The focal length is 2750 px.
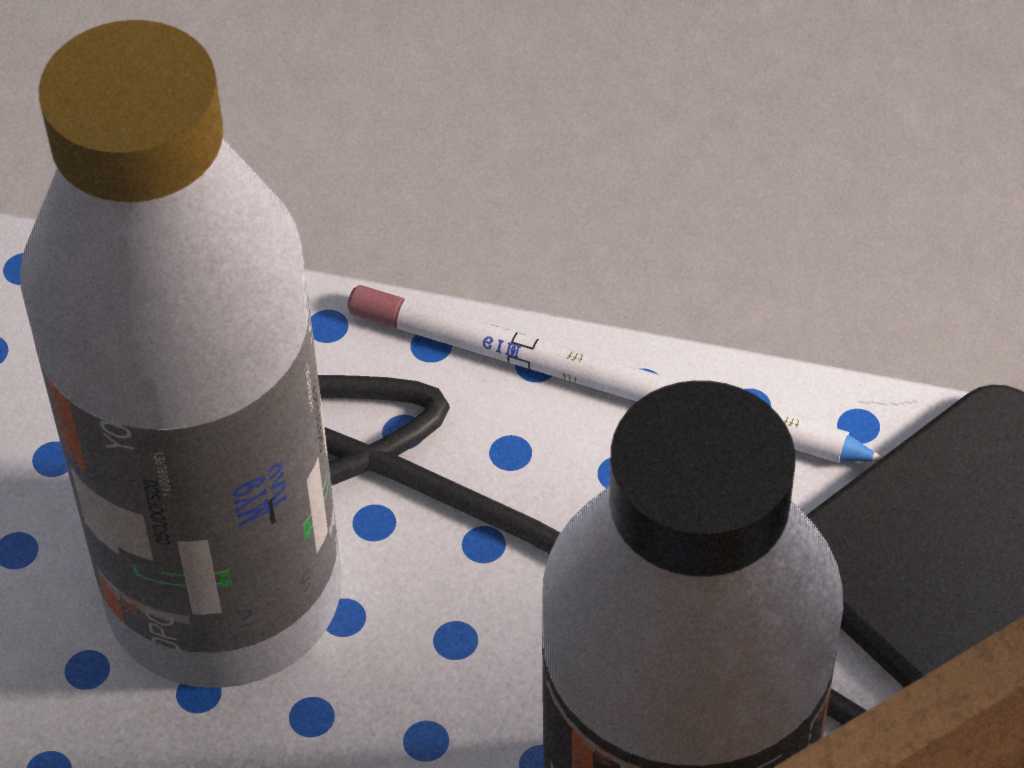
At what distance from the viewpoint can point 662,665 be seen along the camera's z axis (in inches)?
18.08

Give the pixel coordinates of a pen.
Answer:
(569, 363)

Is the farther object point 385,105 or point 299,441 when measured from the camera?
point 385,105

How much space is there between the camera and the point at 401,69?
173.5 cm

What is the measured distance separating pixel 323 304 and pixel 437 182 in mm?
1045

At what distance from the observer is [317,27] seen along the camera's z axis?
1.757 meters

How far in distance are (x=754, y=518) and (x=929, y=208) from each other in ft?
4.104

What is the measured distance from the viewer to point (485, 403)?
624 millimetres

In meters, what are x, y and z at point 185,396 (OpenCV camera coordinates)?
(-0.059, 0.002, 0.496)

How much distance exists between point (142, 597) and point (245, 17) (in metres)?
1.241

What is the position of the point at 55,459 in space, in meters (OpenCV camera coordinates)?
(-0.102, 0.017, 0.616)

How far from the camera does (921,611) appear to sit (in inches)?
22.86

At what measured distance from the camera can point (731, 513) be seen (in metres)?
0.438

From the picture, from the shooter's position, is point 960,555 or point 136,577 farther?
point 960,555

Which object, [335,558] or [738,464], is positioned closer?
[738,464]

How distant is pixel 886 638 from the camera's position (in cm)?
57.7

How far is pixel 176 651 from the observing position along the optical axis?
57.1 centimetres

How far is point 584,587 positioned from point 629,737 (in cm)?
2.8
